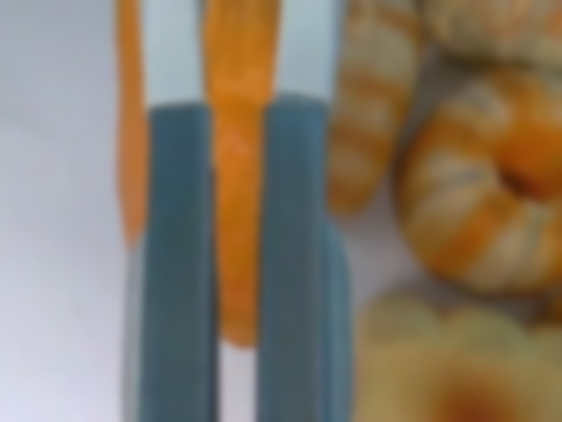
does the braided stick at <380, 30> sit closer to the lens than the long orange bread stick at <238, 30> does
no
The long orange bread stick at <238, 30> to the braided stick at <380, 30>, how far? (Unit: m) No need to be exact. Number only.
0.21
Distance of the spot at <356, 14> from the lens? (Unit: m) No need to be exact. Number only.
0.31
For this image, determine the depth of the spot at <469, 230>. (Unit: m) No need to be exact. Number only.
0.30
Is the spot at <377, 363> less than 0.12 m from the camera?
no
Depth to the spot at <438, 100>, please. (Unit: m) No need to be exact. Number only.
0.36
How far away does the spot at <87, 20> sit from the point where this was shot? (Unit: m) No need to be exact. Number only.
0.35
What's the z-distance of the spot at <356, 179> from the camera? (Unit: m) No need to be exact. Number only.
0.32
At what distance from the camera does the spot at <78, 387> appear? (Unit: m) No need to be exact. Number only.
0.30
